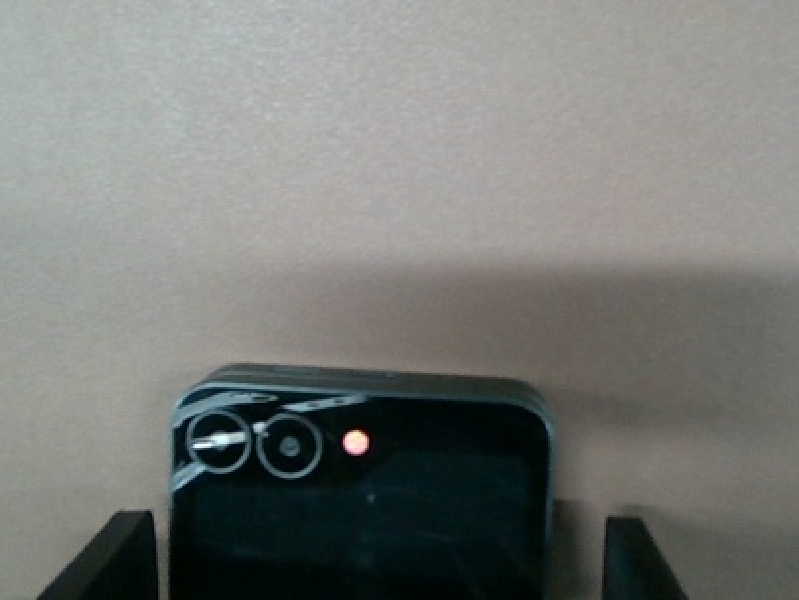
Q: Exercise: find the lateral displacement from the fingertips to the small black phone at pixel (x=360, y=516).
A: Left by 0.3 centimetres
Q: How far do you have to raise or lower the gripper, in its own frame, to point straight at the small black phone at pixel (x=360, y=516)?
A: Up by 1.6 centimetres
